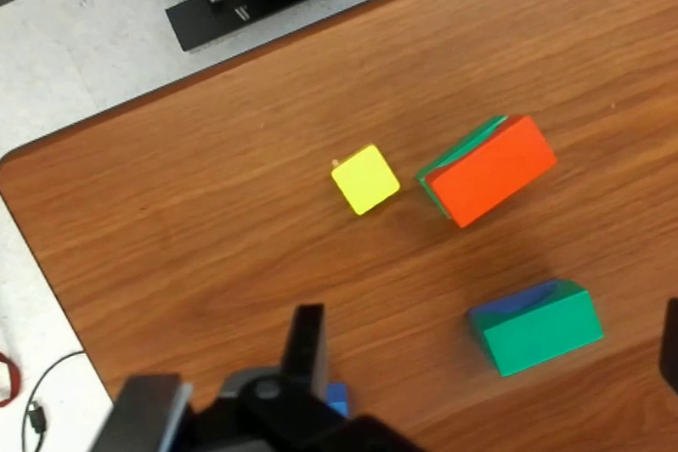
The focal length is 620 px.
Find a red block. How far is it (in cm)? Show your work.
Position in the image: (493, 171)
Opposite edges: (442, 204), (541, 135)
Size in the image = sqrt((541 - 442)**2 + (204 - 135)**2) = 121 px
True size ~ 6.0 cm
Depth = focal length * true size / size in the image = 620 * 6.0 / 121 = 30.7 cm
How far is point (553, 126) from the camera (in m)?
0.369
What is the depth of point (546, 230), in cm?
38.8
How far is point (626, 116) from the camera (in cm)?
36.9
